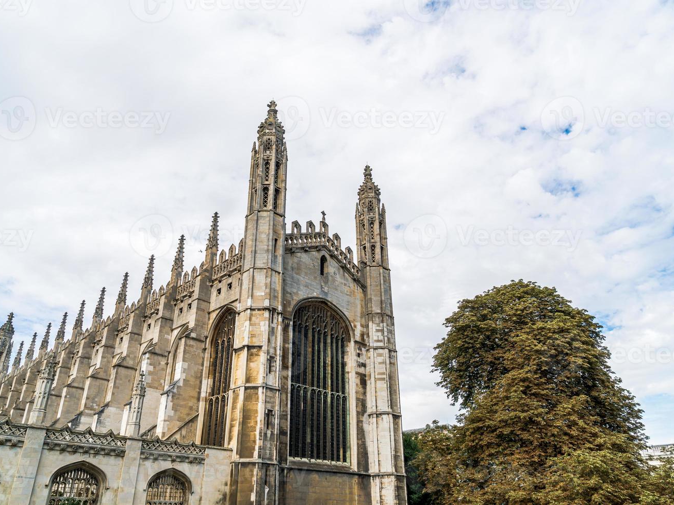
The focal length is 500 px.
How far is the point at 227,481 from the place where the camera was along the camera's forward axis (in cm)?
2069

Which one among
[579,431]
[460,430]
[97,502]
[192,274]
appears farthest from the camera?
[192,274]

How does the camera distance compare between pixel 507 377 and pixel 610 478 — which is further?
pixel 507 377

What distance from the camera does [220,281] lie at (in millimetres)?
28874

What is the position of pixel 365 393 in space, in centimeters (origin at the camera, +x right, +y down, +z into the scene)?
(164, 811, 2862)

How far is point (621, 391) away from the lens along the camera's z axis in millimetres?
22235

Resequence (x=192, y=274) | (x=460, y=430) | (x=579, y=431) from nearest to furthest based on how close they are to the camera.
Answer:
(x=579, y=431) < (x=460, y=430) < (x=192, y=274)

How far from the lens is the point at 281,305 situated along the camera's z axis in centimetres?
2490

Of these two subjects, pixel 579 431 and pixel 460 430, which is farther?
pixel 460 430

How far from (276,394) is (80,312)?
3597 cm

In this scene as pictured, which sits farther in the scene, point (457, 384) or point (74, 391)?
point (74, 391)

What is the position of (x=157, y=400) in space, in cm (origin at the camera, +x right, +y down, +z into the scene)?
(-1013, 837, 2775)

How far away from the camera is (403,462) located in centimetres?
2712

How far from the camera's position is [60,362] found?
138 feet

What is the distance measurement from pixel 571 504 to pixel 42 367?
47.4 meters

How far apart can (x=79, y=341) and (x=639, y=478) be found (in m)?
44.2

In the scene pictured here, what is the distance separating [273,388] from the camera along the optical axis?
22.7 m

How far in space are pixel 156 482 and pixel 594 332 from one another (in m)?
20.5

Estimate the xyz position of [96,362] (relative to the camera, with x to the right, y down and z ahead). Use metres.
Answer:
(-18.37, 8.40, 37.39)

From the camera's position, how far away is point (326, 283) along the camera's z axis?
29556mm

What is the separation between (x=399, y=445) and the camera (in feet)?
89.8

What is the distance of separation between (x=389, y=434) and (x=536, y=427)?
8796mm

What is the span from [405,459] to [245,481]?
15999 mm
